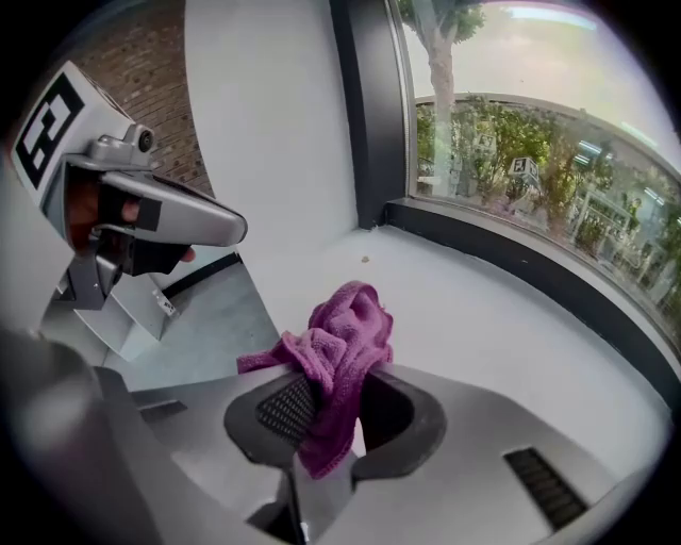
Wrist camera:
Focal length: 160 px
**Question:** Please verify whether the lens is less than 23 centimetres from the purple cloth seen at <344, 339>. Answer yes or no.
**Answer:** yes

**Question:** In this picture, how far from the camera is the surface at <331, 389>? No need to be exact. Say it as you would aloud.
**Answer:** eight centimetres

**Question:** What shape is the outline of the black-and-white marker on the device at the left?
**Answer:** The marker is square.

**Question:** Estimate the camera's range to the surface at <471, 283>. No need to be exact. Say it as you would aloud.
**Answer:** eighteen centimetres

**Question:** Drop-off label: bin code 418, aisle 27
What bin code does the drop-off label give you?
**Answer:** The bin code is 418.

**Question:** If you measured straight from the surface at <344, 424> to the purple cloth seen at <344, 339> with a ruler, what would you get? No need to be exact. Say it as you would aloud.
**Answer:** five centimetres

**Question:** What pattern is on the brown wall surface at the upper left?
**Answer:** A brick pattern

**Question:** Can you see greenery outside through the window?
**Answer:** Yes, there are green plants outside the window.

